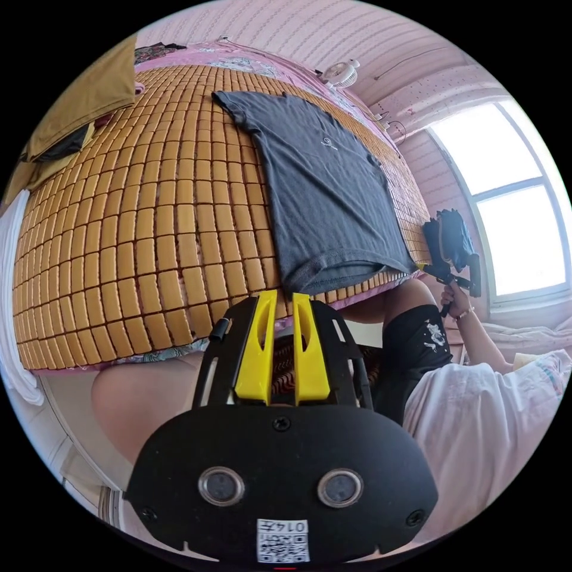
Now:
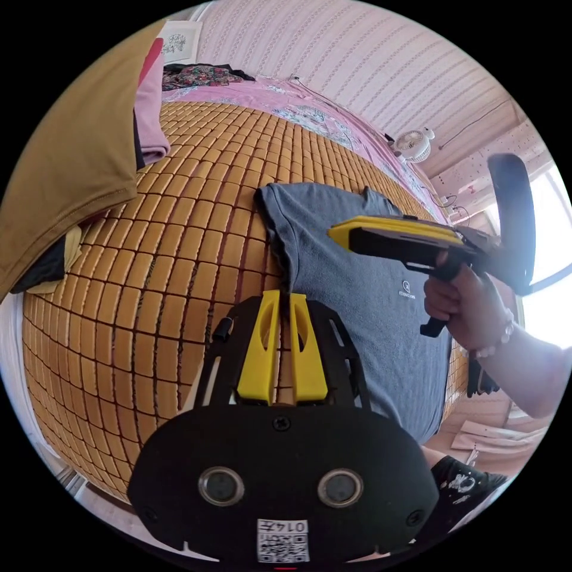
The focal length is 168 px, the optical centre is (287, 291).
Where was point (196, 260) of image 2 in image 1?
[172, 120]
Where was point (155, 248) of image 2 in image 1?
[147, 121]
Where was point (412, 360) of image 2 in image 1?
[343, 182]
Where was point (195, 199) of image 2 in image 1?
[166, 103]
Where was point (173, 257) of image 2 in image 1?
[158, 121]
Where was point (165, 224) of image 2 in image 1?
[151, 113]
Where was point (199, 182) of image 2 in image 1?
[167, 98]
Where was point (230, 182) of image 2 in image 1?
[186, 95]
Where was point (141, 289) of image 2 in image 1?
[140, 134]
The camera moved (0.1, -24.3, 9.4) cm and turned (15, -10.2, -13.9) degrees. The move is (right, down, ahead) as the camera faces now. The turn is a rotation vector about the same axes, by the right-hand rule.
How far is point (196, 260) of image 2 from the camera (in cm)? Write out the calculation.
Match in image 1: (172, 120)
Lens distortion: too large to triangulate
Depth ≈ 15.4 cm
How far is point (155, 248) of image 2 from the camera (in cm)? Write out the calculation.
Match in image 1: (147, 121)
Lens distortion: too large to triangulate
Depth ≈ 13.9 cm
